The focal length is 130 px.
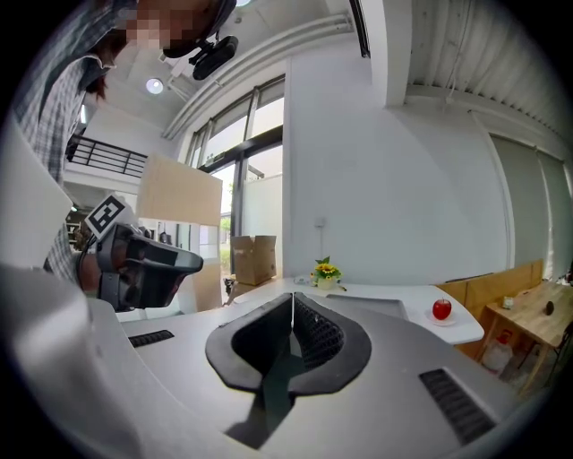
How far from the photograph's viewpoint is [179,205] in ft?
4.122

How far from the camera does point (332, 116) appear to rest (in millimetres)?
1150

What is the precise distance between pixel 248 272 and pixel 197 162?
11.544 ft

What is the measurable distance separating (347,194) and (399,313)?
0.918 meters

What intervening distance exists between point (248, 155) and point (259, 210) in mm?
1059

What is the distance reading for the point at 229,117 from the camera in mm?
2730

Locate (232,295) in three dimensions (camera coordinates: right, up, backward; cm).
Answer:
(-56.0, -62.9, -114.0)

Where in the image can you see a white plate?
[441, 322]

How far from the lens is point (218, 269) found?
1676 mm

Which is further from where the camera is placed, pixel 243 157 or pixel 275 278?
pixel 243 157

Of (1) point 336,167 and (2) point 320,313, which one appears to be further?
(1) point 336,167

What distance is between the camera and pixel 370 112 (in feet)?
3.221

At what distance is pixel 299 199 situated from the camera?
1273 mm

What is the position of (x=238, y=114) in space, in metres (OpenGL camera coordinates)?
(-1.285, 2.766, -2.564)

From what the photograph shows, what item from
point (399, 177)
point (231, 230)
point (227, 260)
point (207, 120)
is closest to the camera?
point (399, 177)

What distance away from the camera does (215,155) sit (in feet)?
8.035

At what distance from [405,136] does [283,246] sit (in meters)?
1.548

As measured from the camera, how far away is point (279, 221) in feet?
5.731
